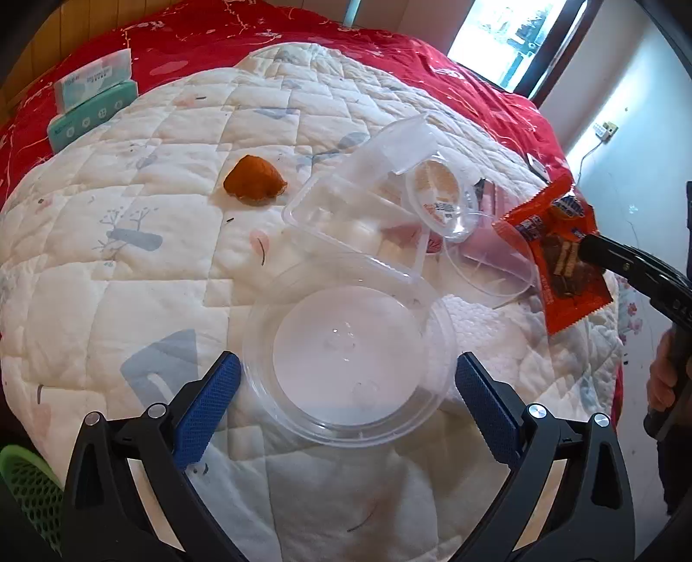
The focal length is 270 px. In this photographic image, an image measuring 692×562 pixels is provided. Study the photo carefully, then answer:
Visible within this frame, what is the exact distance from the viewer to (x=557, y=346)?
0.170 metres

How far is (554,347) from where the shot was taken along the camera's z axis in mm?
169

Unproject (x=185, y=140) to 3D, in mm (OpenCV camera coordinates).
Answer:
(-154, -132, 194)

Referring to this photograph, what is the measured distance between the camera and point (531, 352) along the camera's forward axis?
16.2cm

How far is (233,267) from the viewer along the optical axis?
142 millimetres

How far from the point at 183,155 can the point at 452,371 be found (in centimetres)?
25.7

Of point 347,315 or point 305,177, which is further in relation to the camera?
point 305,177

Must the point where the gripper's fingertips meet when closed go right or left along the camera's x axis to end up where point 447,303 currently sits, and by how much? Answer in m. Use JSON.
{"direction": "right", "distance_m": 0.055}

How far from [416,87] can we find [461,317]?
0.603m

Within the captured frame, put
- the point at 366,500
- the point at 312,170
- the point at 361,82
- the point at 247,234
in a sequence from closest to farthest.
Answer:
the point at 366,500, the point at 247,234, the point at 312,170, the point at 361,82

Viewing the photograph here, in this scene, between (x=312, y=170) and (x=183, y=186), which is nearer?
(x=183, y=186)

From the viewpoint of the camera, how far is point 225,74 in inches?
11.33

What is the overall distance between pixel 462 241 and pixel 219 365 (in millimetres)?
178

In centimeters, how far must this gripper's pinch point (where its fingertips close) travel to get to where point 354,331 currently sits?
1.0

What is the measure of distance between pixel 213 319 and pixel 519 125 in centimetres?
82.9

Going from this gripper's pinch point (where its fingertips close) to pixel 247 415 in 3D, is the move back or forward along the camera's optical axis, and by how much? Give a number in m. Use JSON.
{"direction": "back", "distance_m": 0.031}

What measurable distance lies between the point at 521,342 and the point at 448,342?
0.287 ft

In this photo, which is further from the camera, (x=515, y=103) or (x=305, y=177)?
(x=515, y=103)

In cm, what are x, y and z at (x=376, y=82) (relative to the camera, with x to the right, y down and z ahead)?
(5.8, -39.3, 42.5)

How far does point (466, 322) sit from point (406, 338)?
0.114 feet

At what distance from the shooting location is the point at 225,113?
23.0 cm

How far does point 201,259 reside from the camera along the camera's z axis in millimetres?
138

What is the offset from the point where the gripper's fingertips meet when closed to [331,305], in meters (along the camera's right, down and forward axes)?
(-0.008, -0.021, 0.012)

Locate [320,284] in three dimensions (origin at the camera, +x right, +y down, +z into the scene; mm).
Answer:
(-16, 3, 155)

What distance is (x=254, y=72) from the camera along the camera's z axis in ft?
1.047

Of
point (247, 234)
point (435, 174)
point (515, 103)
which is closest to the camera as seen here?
point (247, 234)

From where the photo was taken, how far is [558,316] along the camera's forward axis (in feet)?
0.478
